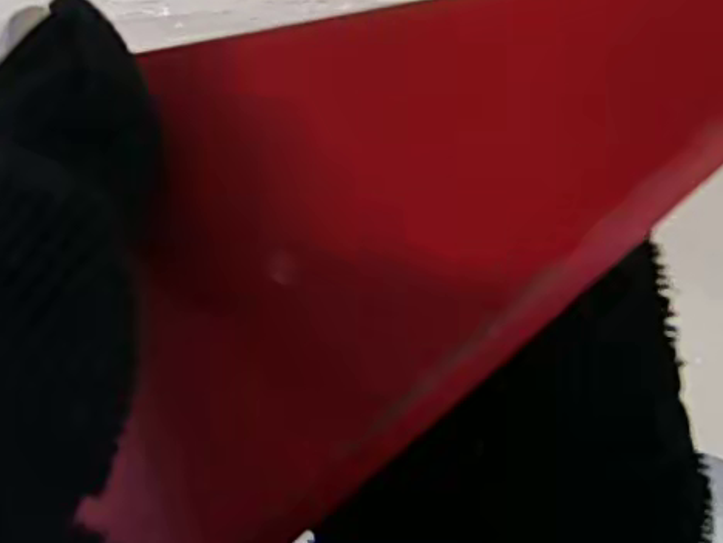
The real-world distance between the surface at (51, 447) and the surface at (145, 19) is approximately 24.8 cm.
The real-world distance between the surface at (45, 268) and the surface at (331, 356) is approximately 3.2 cm.
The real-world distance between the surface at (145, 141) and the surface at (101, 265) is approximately 3.1 cm.
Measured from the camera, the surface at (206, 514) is 7.9 cm away.
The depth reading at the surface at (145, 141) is 9.5 cm.
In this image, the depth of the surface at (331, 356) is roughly 8.4 cm.
